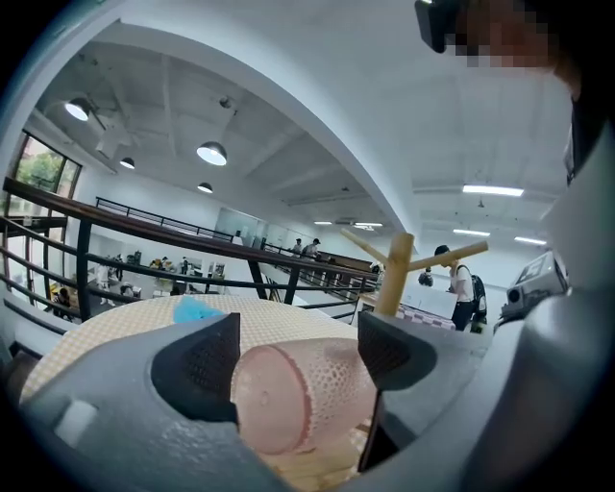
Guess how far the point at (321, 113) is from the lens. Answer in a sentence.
The camera is 1.03m from the point at (321, 113).

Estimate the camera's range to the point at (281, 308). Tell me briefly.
Roughly 0.68m from the viewpoint.

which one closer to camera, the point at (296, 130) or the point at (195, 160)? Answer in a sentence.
The point at (296, 130) is nearer the lens.

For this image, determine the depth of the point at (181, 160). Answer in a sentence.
It's 3.98m away.

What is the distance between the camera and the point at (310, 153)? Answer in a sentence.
The point at (310, 153) sits about 3.50m away.

